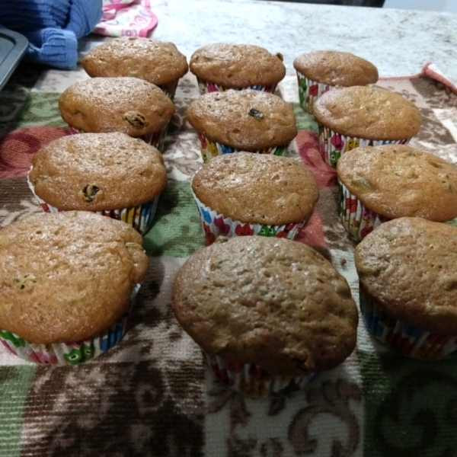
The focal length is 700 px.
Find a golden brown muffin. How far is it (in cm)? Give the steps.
Position in the image: (266, 305)
Opposite edges: (176, 279), (356, 329)
Apparent span = √((356 - 176)² + (329 - 279)²) = 187 px
True span ≈ 7.5 cm
Distance from the camera = focal length · true span / apparent span = 700 · 7.5 / 187 = 28.1 cm
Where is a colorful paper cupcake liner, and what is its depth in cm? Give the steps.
Position in the image: (123, 214)
Opposite edges: (36, 197), (153, 218)
Apparent span = √((153 - 36)² + (218 - 197)²) = 119 px
True span ≈ 6.0 cm
Distance from the camera = focal length · true span / apparent span = 700 · 6.0 / 119 = 35.3 cm
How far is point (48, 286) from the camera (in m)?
0.29
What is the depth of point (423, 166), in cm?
36.8
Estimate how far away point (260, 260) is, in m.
0.29
